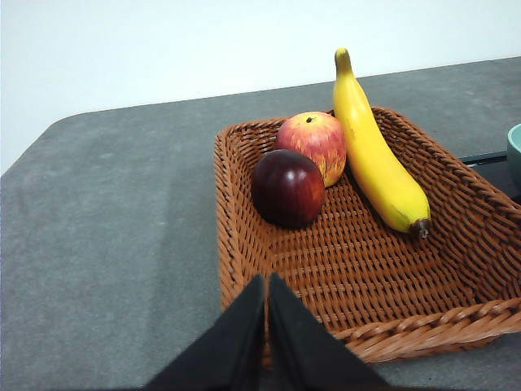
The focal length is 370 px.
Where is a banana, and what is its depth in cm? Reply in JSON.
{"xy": [374, 160], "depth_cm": 33.2}
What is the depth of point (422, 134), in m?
0.344
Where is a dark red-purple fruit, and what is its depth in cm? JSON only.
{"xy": [286, 186], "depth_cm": 29.6}
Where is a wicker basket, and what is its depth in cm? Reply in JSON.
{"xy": [244, 244], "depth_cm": 24.6}
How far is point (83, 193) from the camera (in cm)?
42.4
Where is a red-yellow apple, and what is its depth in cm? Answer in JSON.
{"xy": [313, 142], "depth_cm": 33.7}
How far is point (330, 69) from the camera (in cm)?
71.0
